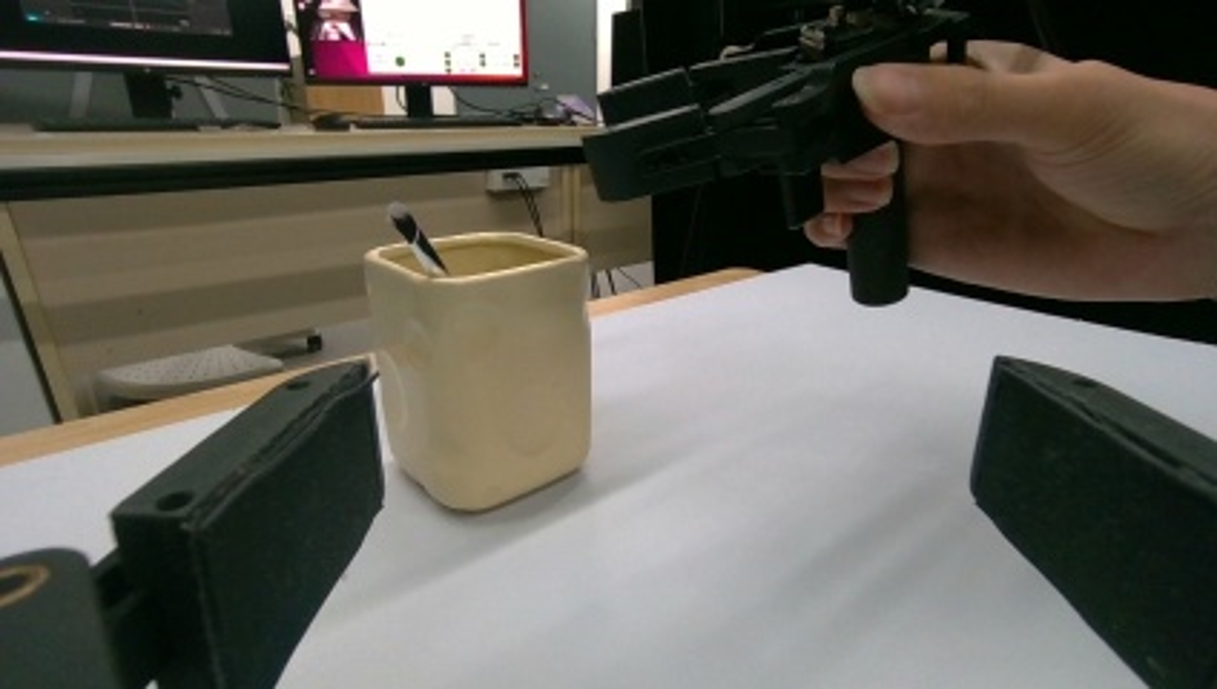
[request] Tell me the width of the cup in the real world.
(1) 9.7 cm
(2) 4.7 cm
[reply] 1
